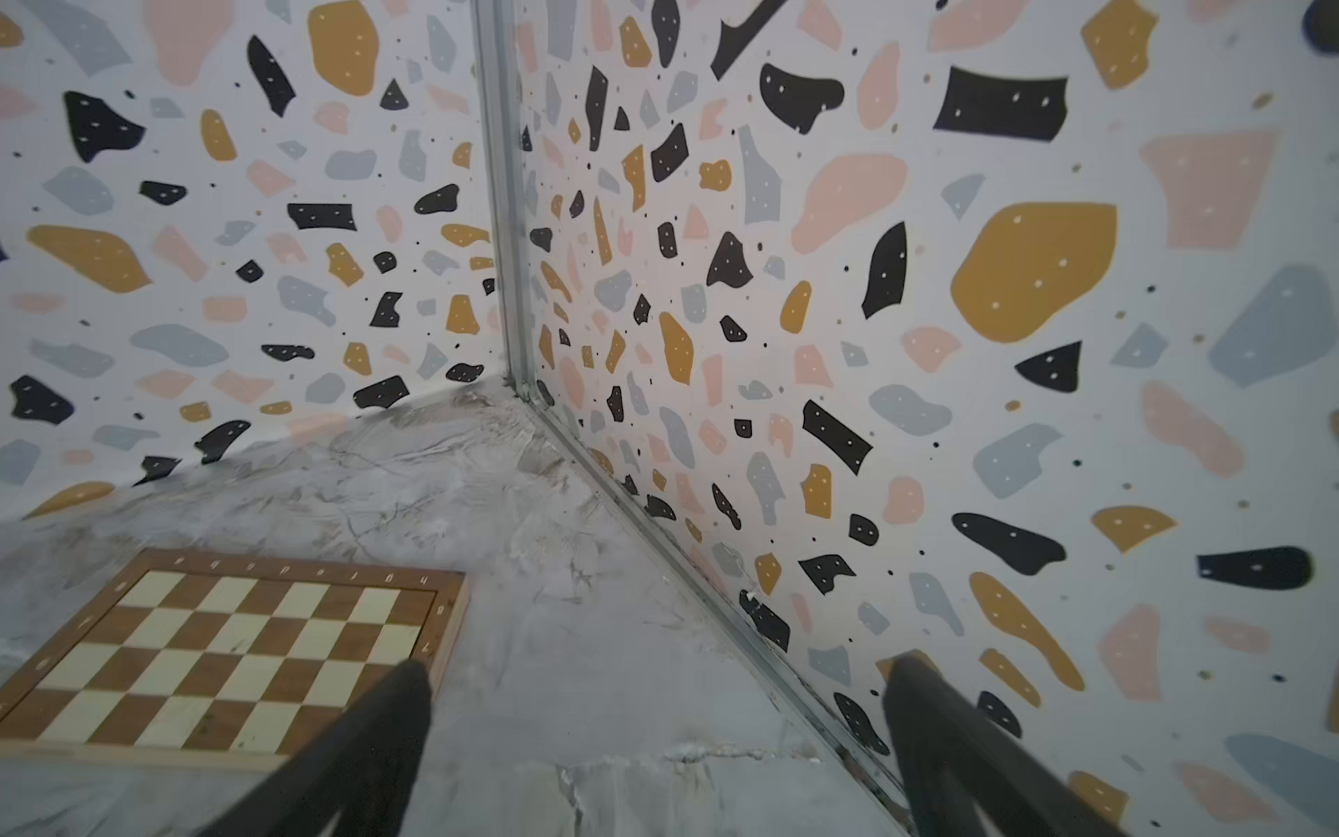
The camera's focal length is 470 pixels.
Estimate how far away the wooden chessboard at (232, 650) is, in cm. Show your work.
Actual size ≈ 14.1 cm
Edge pixels: (225, 767), (239, 556)
Size in the image = √((239 − 225)² + (767 − 556)²) = 211 px
Depth = focal length × actual size ÷ size in the image = 470 × 14.1 ÷ 211 = 31.4 cm
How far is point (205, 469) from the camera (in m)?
0.471
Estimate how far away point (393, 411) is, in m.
0.560
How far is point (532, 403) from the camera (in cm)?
61.9
